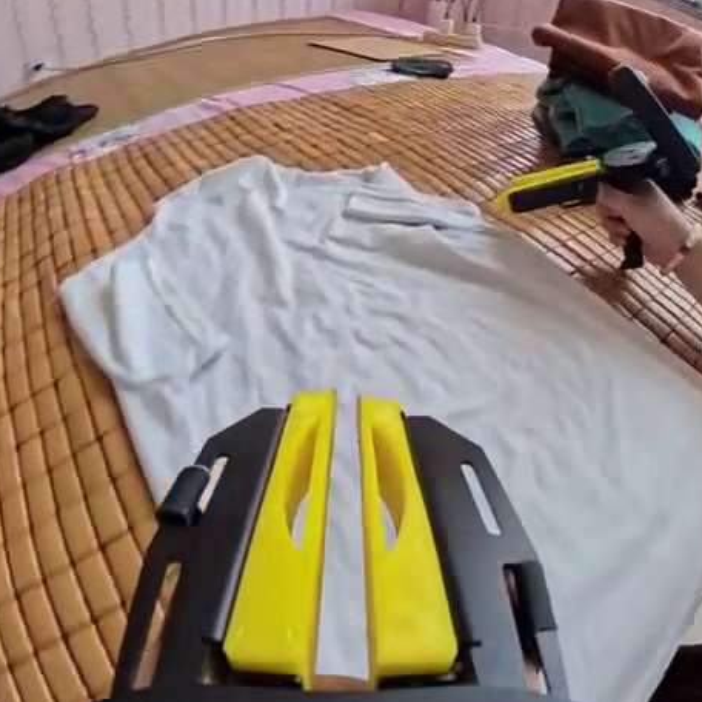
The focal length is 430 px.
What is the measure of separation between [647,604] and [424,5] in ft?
9.039

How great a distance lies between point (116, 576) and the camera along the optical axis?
0.254m

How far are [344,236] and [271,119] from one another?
1.459 feet

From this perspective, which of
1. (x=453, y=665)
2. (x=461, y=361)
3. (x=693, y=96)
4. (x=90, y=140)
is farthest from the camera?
(x=90, y=140)

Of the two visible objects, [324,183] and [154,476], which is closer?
[154,476]

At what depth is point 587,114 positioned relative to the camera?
2.018ft

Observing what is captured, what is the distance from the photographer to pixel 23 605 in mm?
230

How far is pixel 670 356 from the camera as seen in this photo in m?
0.385

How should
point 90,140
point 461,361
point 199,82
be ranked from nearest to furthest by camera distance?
point 461,361 → point 90,140 → point 199,82

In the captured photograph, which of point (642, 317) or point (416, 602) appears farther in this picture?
point (642, 317)

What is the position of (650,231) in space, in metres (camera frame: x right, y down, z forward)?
(0.318, -0.135, 0.389)

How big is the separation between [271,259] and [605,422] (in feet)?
1.250

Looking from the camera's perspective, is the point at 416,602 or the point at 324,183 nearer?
the point at 416,602

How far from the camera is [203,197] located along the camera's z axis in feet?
1.852

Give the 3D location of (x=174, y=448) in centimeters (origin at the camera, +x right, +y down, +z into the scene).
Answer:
(-14.0, 7.5, 31.9)

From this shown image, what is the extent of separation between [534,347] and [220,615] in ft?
1.284

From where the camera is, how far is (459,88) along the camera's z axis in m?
0.975

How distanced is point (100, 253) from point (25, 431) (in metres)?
0.257

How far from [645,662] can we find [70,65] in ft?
7.654

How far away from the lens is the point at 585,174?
1.331ft

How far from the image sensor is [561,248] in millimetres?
503

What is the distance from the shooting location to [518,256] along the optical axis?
1.571 feet

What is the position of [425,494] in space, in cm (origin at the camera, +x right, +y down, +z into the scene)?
(1.6, 3.0, 8.6)
